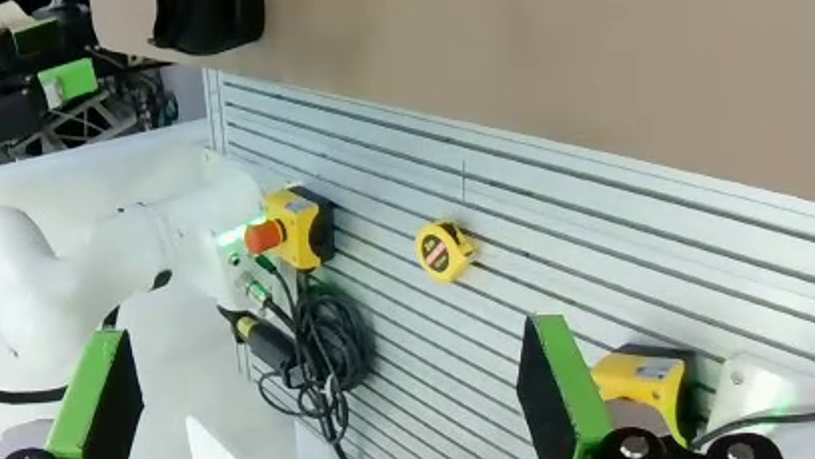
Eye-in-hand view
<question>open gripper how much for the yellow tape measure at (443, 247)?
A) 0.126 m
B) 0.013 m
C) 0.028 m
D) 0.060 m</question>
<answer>D</answer>
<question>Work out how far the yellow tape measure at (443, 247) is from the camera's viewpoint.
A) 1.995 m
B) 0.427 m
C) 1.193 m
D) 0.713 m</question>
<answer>D</answer>
